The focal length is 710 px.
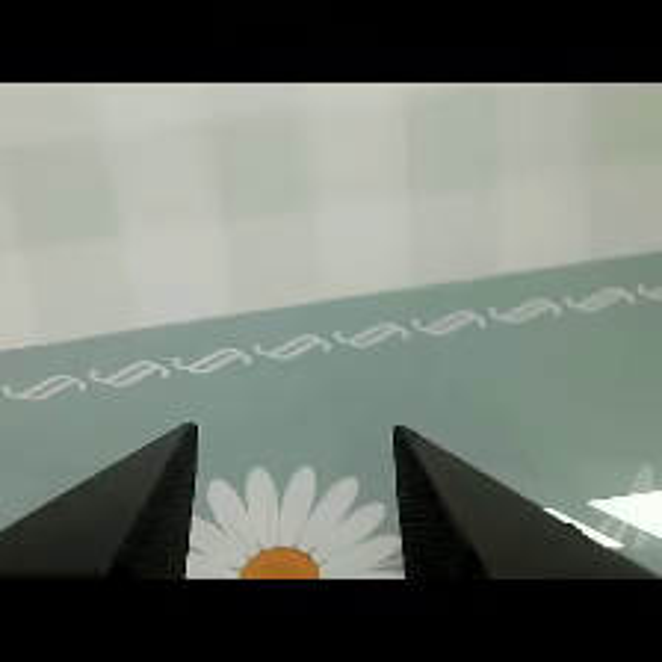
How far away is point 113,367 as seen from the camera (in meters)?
0.304

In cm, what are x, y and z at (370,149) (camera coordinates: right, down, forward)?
(2.6, -8.1, 29.7)

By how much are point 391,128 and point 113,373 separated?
15.7 cm

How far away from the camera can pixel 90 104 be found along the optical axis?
0.278 metres

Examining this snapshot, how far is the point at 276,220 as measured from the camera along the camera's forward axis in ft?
0.980

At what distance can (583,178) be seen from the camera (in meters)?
0.312

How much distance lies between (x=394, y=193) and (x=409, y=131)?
26 mm

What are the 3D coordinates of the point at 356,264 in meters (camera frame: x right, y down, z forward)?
(0.021, -0.034, 0.308)

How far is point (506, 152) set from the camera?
12.00 inches

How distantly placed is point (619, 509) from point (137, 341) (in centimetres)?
25.0

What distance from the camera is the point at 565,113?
0.304 metres

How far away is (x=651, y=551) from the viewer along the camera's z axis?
0.365 meters

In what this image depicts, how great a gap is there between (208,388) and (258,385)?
0.072ft

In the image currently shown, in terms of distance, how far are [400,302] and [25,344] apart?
161 millimetres

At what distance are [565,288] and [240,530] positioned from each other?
0.186 metres

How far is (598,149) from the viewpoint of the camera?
12.20 inches

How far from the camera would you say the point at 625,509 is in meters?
0.356

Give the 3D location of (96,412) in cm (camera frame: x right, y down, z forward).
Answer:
(-9.2, 3.0, 30.7)
